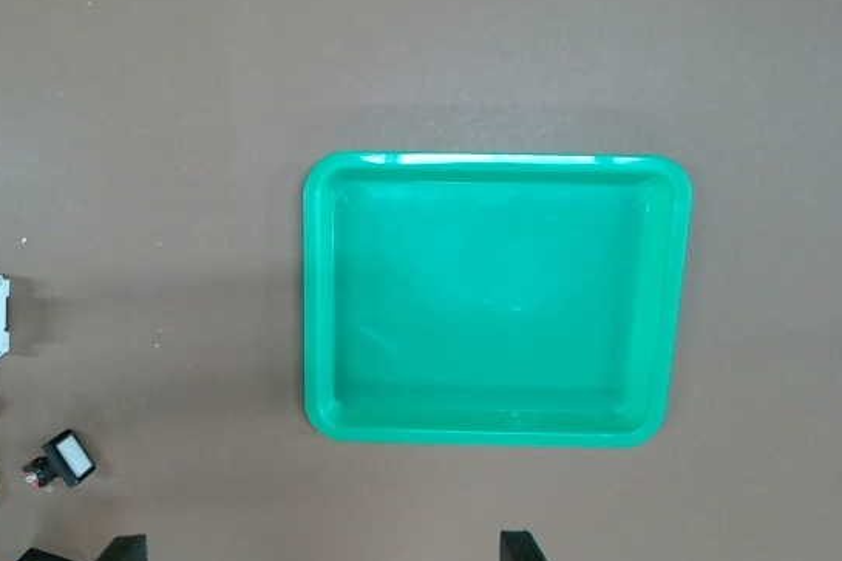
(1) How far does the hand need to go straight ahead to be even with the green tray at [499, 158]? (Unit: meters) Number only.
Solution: 0.366
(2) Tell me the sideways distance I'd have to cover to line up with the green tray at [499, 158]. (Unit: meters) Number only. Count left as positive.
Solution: -0.130
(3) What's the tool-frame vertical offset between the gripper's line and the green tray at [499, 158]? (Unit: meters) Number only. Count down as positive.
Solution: -0.161
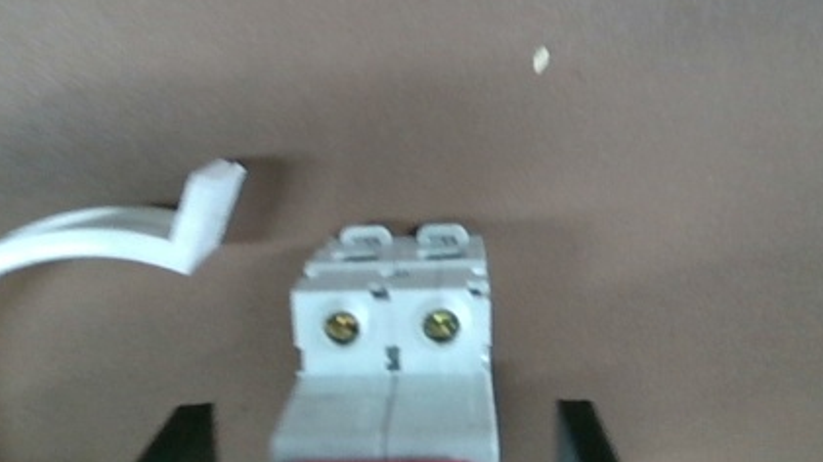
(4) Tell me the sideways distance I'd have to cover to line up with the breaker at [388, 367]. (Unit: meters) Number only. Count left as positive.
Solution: -0.002
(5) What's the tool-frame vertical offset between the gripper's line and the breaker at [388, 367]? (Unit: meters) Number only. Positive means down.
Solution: -0.024
